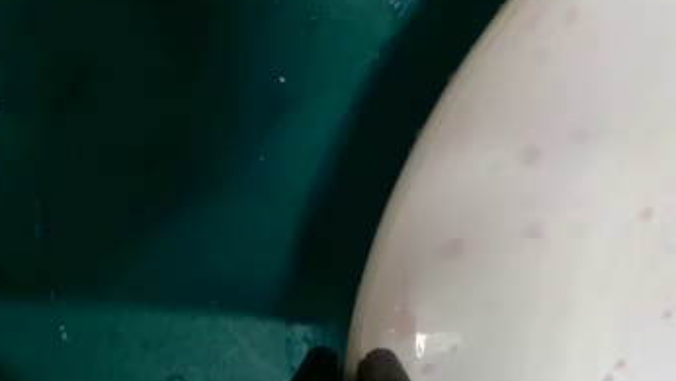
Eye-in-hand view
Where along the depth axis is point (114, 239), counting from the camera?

4 inches

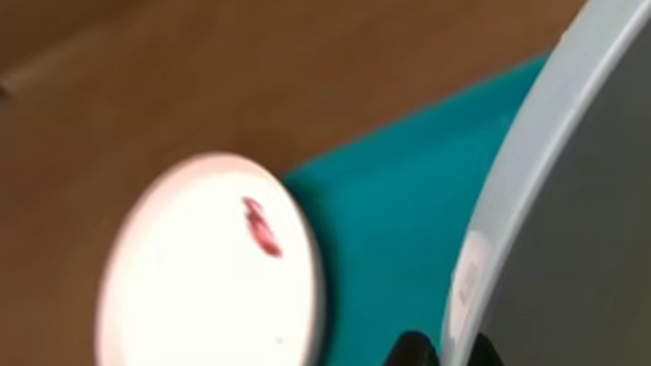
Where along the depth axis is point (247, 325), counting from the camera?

18 inches

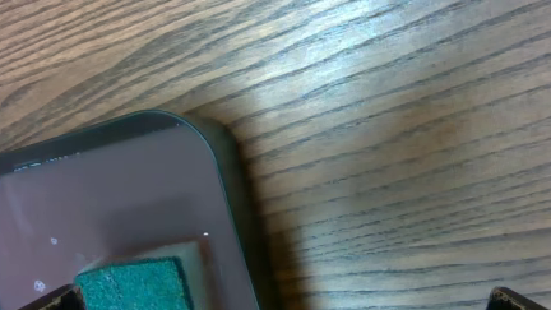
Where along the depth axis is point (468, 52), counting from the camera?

6 inches

